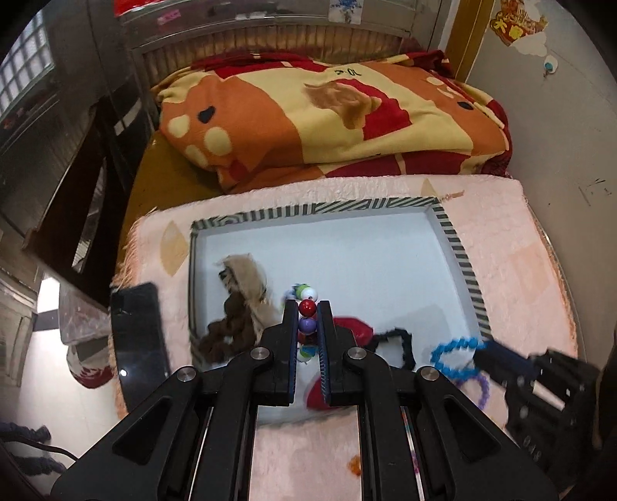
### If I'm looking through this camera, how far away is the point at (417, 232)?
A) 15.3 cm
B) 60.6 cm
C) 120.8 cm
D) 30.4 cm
D) 30.4 cm

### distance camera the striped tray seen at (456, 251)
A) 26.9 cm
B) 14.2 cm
A) 26.9 cm

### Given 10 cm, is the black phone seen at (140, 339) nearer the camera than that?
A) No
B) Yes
A) No

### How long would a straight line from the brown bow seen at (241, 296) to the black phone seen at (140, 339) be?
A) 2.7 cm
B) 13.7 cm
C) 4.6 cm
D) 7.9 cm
B) 13.7 cm

